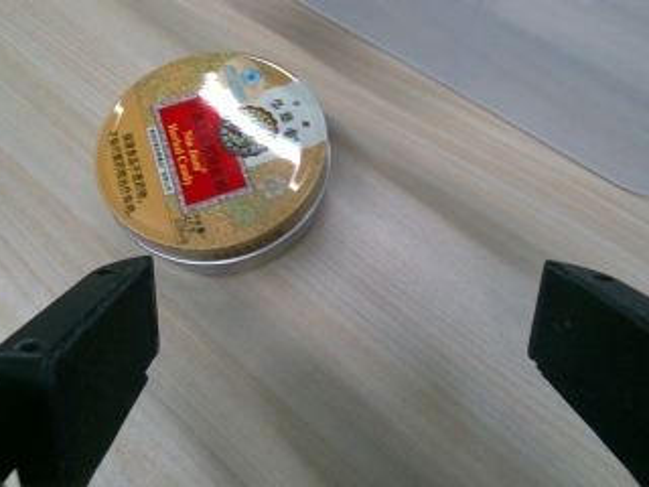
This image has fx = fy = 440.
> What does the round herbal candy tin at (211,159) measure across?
The breadth of the round herbal candy tin at (211,159) is about 6.9 cm.
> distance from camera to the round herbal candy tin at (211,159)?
The camera is separated from the round herbal candy tin at (211,159) by 12.9 cm.
